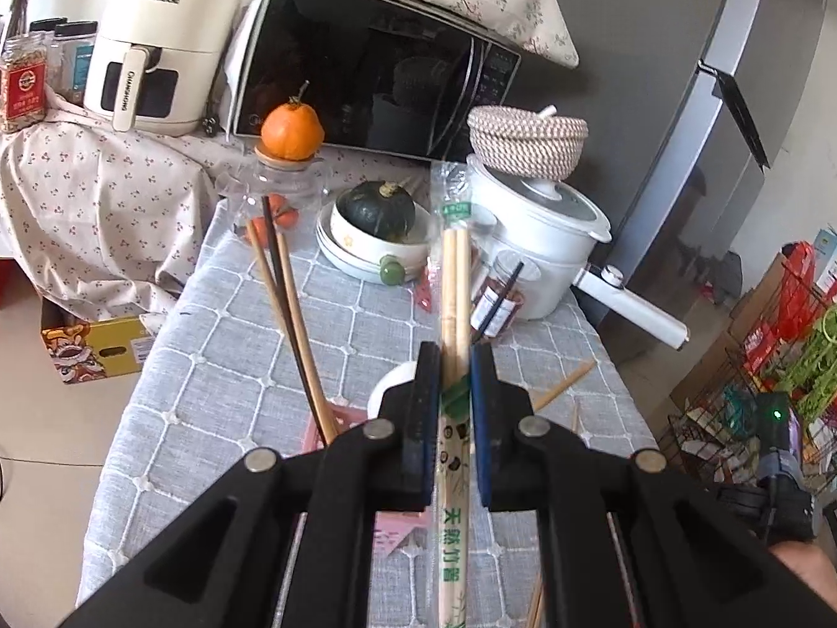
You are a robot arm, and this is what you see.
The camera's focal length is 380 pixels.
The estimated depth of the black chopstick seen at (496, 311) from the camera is 45.5 cm.
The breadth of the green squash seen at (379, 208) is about 10.3 cm.
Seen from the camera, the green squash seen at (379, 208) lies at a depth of 49.2 cm.
